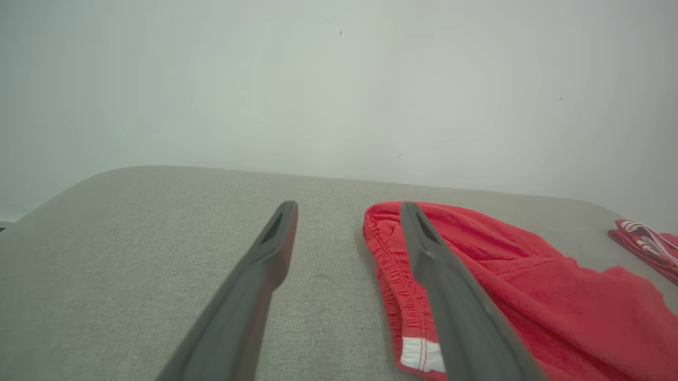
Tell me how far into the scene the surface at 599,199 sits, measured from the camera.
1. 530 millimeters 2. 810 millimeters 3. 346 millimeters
2.
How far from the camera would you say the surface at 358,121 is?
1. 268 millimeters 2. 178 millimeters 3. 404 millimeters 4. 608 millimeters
4.
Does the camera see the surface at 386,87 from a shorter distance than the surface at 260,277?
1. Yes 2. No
2.
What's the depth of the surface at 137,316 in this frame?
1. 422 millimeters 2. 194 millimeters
2.
